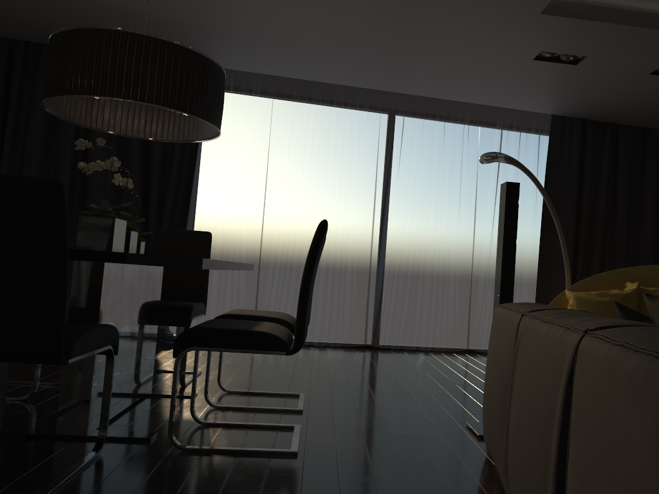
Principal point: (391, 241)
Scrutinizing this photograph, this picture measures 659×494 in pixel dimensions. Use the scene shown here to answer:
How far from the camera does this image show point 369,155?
5827 millimetres

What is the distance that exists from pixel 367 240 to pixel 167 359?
2.28m

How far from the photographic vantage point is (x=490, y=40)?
4.10 meters

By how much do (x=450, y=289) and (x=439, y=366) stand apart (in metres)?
1.20

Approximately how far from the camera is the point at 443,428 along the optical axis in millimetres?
2864

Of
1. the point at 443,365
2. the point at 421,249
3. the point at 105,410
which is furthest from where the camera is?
the point at 421,249

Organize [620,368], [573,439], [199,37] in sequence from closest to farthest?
[620,368] < [573,439] < [199,37]

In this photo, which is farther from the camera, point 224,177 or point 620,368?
point 224,177

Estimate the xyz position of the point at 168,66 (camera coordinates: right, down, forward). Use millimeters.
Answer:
(-985, -773, 2503)

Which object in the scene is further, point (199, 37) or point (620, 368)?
point (199, 37)

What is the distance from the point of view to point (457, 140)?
6.02 m

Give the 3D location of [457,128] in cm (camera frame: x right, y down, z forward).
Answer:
(70, -121, 605)

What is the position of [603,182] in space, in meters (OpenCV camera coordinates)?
(2.23, -0.61, 5.96)

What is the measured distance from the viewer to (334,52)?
4533mm

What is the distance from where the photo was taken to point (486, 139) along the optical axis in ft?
20.0

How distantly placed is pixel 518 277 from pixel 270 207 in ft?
8.89

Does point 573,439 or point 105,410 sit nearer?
point 573,439

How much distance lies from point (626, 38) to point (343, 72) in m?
2.30

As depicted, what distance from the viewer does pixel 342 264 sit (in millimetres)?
5689

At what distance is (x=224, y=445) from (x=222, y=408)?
2.00 ft

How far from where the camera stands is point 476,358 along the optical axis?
5.59 meters

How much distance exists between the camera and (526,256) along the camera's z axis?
20.2ft

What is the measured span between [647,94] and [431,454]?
397cm
